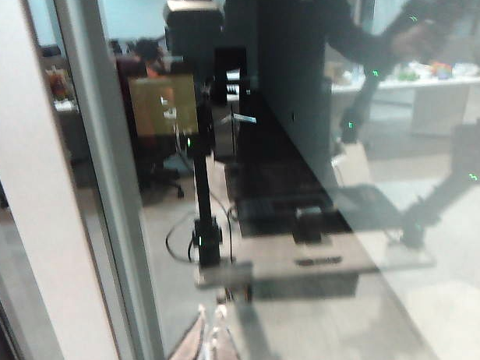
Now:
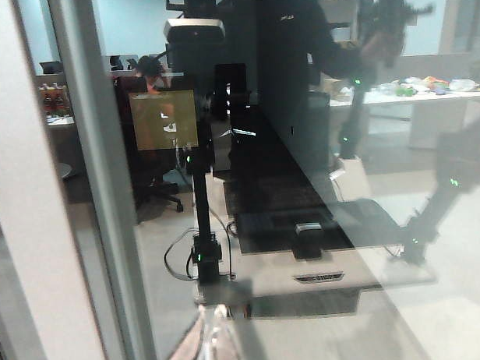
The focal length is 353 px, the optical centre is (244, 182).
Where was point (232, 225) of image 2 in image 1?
[233, 210]
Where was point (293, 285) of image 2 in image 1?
[293, 269]
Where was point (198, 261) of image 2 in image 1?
[199, 245]
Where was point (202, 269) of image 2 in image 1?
[203, 252]
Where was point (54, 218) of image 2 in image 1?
[62, 202]
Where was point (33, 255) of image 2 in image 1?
[42, 239]
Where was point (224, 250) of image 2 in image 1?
[224, 234]
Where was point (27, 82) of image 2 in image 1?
[34, 65]
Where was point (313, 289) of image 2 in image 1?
[312, 273]
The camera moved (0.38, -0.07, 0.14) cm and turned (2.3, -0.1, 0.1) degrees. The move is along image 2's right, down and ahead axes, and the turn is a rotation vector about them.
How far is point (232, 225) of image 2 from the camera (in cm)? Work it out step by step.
Same point in image 1: (233, 210)
Lens distortion: small
With the camera's turn undone = (233, 210) rotated by (-2.3, 0.1, -0.1) degrees = (234, 224)
Disparity in x = 234 - 232 = 2 px, too small to triangulate
Depth by eye ≈ 129.7 cm
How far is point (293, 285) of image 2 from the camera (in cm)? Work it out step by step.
Same point in image 1: (293, 269)
Lens distortion: small
With the camera's turn undone = (293, 269) rotated by (-2.3, 0.1, -0.1) degrees = (294, 284)
Disparity in x = 294 - 293 = 1 px, too small to triangulate
Depth by eye ≈ 100.4 cm
